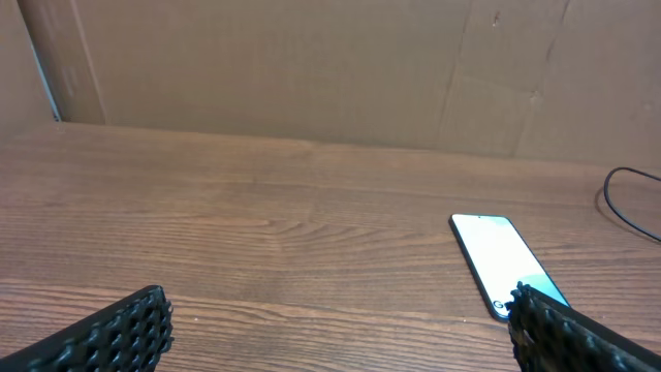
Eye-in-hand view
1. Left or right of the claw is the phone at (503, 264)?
right
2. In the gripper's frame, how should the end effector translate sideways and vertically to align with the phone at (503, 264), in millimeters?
right by 182 millimeters; down by 156 millimeters
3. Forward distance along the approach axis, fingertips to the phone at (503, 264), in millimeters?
211 millimeters
